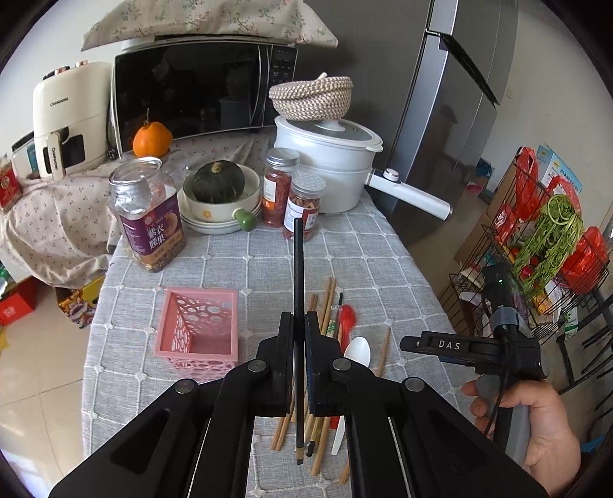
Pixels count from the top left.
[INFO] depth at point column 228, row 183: 15 inches
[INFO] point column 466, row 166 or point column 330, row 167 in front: Point column 330, row 167
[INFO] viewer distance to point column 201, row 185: 14 inches
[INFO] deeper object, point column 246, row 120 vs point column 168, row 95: Point column 246, row 120
